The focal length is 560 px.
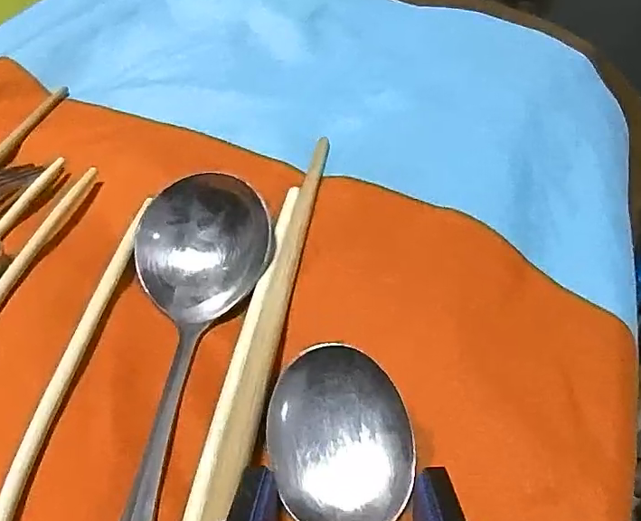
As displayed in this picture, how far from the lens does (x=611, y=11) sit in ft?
2.53

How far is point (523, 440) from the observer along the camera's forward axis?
0.12 meters

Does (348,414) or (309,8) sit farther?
(309,8)

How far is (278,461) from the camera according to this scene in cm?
11.6

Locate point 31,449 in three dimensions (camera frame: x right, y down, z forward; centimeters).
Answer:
(-6.8, 4.2, 11.2)

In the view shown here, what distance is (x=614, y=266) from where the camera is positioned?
0.576 ft

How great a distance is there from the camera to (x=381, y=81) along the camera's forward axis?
235 millimetres

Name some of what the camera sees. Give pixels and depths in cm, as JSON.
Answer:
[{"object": "small spoon", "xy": [343, 440], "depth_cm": 11.7}]

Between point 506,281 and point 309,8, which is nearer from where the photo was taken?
point 506,281

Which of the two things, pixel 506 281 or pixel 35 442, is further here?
pixel 506 281

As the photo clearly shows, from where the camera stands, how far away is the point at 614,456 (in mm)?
125

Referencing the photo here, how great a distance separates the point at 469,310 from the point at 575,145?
0.374 feet

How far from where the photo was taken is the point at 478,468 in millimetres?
119

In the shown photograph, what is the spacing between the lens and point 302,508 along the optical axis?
11.0 cm

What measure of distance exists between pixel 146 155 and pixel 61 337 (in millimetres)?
86

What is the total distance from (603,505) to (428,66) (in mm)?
202

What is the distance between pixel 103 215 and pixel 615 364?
16.8 centimetres

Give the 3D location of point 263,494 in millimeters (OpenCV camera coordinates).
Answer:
(-12, 46, 104)
